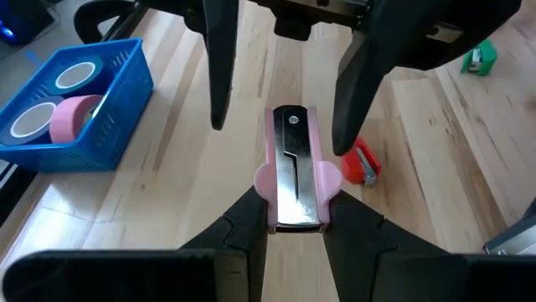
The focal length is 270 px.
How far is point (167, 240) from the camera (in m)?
0.215
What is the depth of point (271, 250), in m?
0.196
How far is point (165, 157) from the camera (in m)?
0.270
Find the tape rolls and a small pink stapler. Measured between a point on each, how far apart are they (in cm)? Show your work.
Tape rolls: at (74, 117), depth: about 23.2 cm
Small pink stapler: at (292, 164), depth: about 10.9 cm
Difference across the image: about 18.1 cm
Depth difference = 23.2 - 10.9 = 12.3 cm
Straight-line distance = sqrt(difference across the image^2 + depth difference^2) = sqrt(18.1^2 + 12.3^2) = 21.9 cm
